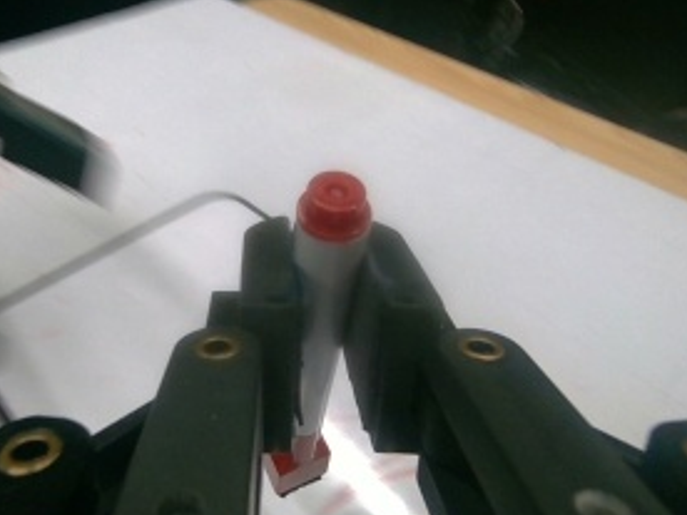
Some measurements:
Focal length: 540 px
Q: What is the depth value of the red-tipped whiteboard marker located at (324,277)? Answer in cm.
A: Approximately 9.0 cm.
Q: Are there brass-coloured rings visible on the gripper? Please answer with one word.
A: Yes
Q: depth from camera for the spot at (93,148)
Answer in cm.
A: Depth: 15.9 cm.
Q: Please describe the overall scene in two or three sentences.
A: A dark two-fingered gripper holds a white marker with a red end above a white surface. A thin, bent grey rod or cable and a blurred dark object appear on the left. A light wooden-coloured edge borders the white surface at the upper right, with a dark area beyond it.
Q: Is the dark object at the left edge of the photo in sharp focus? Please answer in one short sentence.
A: No, it appears blurred.
Q: depth of the spot at (623,334)
Answer in cm.
A: Looks like 26.9 cm.
